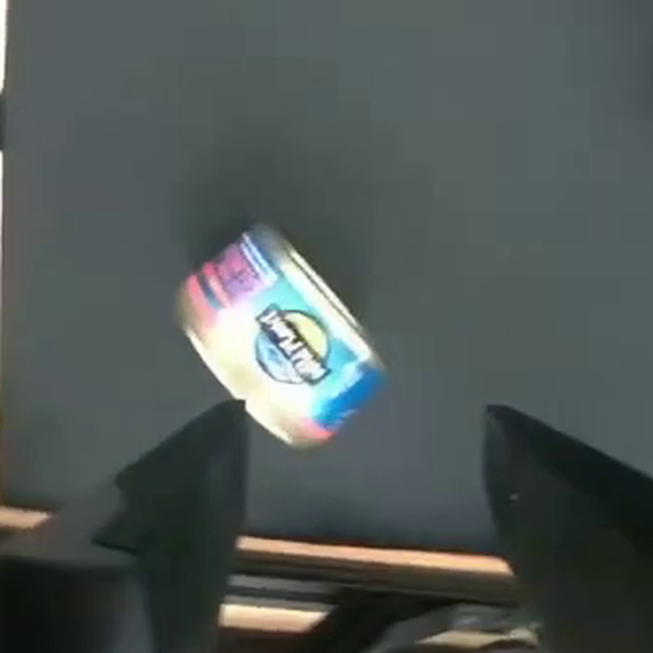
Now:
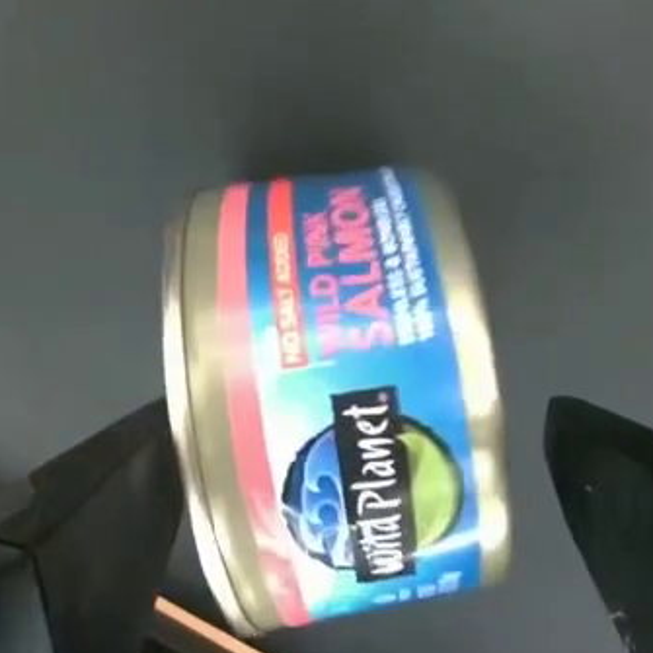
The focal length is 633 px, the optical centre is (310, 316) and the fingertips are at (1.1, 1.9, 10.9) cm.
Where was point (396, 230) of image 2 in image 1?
[250, 250]
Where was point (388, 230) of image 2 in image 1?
[248, 252]
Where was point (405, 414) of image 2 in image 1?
[284, 309]
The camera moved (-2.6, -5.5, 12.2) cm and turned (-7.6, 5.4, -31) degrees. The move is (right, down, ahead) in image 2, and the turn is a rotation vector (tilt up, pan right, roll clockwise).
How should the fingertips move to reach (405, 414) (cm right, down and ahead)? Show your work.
Match in image 1: (284, 309)
Lens distortion: small
Without the rotation = (284, 309) rotated by (7.6, -5.4, 31) degrees = (256, 199)
Shift in y = 199 - 414 = -215 px
Pixels from centre = 199 - 316 = -117 px
Depth = (focal length · move down - pixels from centre · move ahead) / shift = (633 · (-5.5) - (-117) · 12.2) / (-215) = (-3481.5 - (-1427.4)) / (-215) = -2054.1 / (-215) = 9.6 cm
Right of the camera = (x - centre x) · depth / focal length = (405 - 310) · 9.6 / 633 = 1.4 cm
Down from the camera = (y - centre y) · depth / focal length = (414 - 316) · 9.6 / 633 = 1.5 cm
Offset = (right, down, depth) - fingertips = (1.4, 1.5, 9.6) - (1.1, 1.9, 10.9) = (0.3, -0.4, -1.3) cm
If I closed now, would that point be between the fingertips? yes
